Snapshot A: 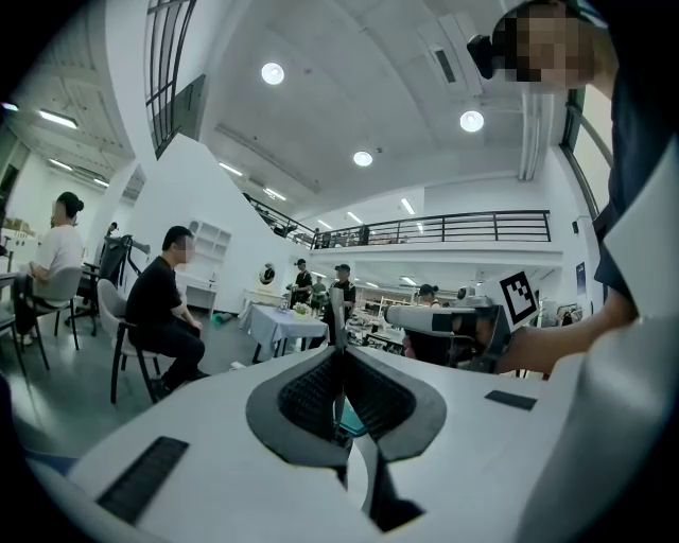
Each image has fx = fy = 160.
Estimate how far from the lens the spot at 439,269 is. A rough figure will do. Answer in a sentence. It's roughly 15 feet from the lens.
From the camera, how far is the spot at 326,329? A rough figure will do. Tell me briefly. Approximately 7 feet.
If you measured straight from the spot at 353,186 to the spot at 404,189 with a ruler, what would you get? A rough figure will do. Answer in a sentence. It's about 8 feet.
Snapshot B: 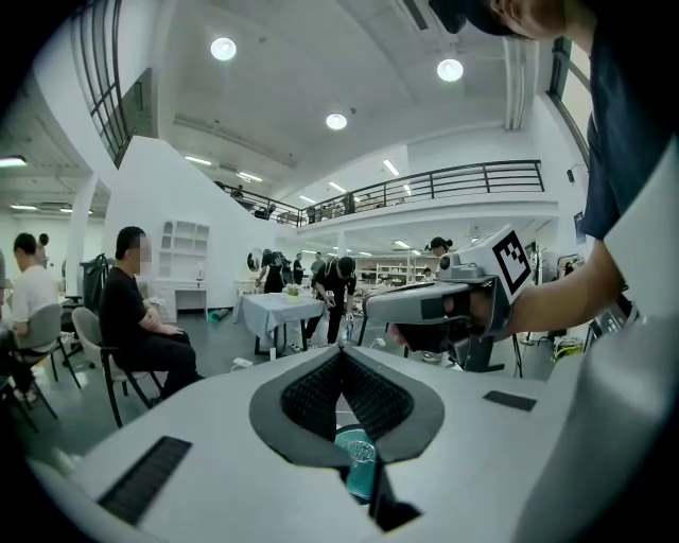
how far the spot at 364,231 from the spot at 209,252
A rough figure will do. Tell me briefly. Best guess: 16 feet.
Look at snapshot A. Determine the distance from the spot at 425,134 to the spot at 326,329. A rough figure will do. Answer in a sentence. That's roughly 21 feet.
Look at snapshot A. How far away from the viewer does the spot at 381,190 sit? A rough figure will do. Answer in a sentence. I'd estimate 20 feet.
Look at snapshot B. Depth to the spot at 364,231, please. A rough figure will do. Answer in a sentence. It's about 19 feet away.
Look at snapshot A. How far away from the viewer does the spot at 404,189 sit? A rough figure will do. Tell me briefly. Roughly 18 feet.
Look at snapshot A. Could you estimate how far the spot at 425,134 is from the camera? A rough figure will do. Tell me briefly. Approximately 13 feet.
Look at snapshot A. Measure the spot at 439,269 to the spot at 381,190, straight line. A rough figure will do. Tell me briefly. About 13 feet apart.
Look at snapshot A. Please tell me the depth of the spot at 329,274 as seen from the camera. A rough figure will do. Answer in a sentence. It's roughly 28 feet from the lens.
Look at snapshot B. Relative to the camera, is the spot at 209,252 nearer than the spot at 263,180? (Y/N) Y
